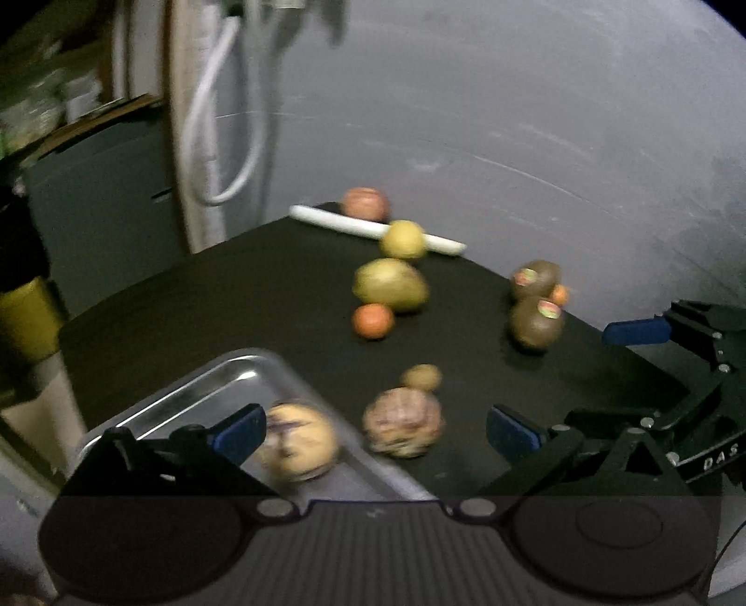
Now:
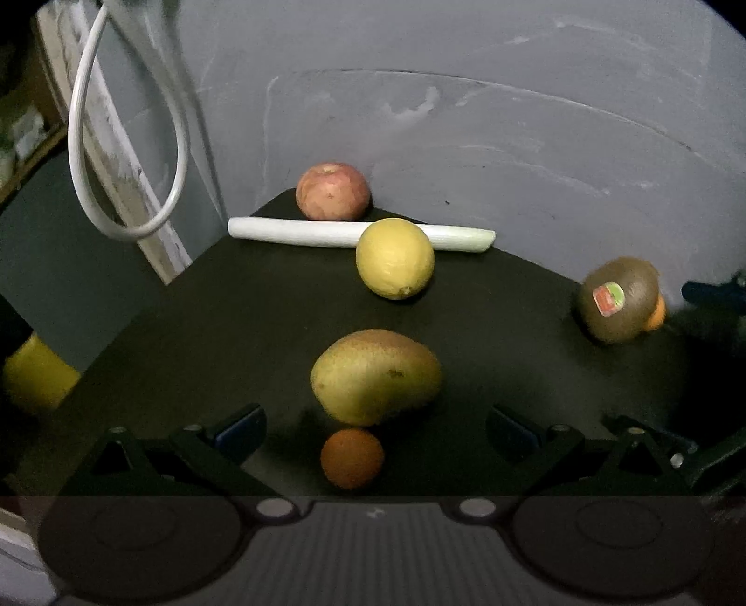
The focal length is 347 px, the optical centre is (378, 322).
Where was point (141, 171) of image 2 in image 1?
[215, 159]
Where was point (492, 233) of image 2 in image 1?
[463, 245]
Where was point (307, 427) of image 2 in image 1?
[341, 315]
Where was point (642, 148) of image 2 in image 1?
[553, 197]
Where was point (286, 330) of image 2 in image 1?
[330, 270]
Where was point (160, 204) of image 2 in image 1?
[222, 187]
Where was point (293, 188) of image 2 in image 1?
[335, 200]
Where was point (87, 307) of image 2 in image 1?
[105, 266]
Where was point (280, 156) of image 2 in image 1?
[330, 177]
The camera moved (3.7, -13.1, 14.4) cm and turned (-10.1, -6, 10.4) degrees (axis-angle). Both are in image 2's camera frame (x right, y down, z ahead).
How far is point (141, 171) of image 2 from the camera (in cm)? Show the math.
Same point in image 1: (215, 159)
Lens distortion: too large to triangulate
Depth ≈ 41.3 cm
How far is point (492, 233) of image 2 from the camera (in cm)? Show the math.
Same point in image 1: (463, 245)
Lens distortion: too large to triangulate
Depth ≈ 26.6 cm
